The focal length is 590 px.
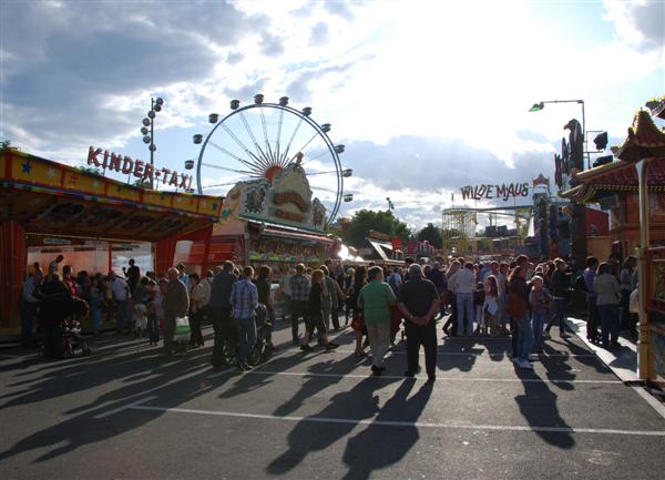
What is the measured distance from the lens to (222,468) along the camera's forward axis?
16.0 ft

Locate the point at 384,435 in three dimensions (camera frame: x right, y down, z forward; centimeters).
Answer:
(51, 192, 581)

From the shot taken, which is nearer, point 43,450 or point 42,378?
point 43,450

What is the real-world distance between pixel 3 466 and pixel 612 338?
1024 centimetres

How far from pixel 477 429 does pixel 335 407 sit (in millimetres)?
1785

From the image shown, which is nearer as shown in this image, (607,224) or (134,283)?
(134,283)

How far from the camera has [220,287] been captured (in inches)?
385

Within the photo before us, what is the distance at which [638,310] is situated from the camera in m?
8.39

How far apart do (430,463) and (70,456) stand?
10.3 feet

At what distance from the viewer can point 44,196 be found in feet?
45.5

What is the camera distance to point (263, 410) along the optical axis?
272 inches

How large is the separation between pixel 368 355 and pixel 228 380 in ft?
10.7

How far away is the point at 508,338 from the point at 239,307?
6979 millimetres

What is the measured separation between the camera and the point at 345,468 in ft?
15.9

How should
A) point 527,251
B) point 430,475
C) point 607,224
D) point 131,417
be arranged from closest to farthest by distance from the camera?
1. point 430,475
2. point 131,417
3. point 607,224
4. point 527,251

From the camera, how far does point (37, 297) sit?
12047mm

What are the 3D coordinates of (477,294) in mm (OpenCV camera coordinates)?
(3562, 1338, 14555)

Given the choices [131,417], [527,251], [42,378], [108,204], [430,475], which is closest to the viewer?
[430,475]

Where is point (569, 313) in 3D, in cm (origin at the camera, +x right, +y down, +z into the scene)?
(749, 232, 1870)

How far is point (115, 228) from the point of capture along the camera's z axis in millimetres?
18125

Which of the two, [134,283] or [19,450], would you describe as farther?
[134,283]

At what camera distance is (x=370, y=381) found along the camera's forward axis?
338 inches

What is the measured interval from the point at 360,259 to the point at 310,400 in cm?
2944
